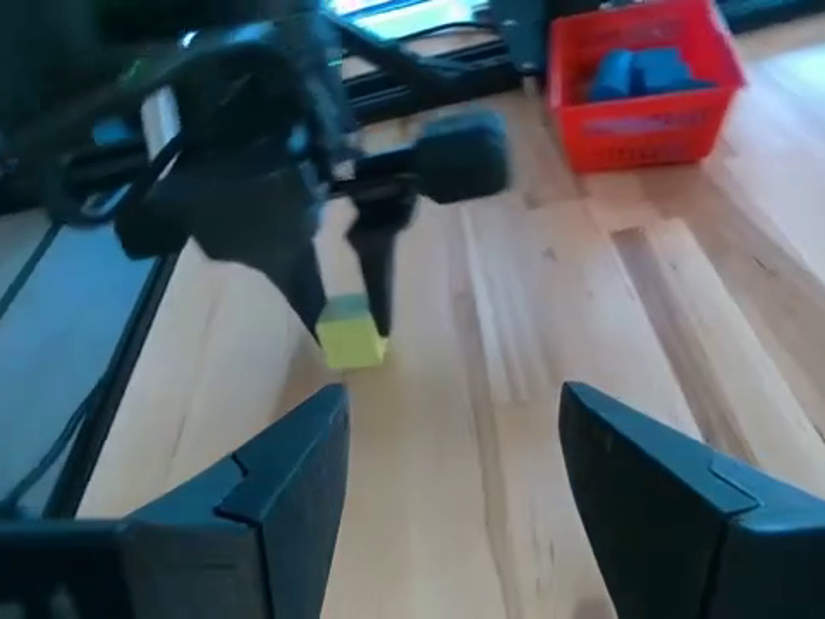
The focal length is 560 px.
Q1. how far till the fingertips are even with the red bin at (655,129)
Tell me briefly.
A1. 283 mm more.

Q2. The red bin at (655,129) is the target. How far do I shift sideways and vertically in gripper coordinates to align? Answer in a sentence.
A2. Shift 149 mm to the right and 39 mm up.

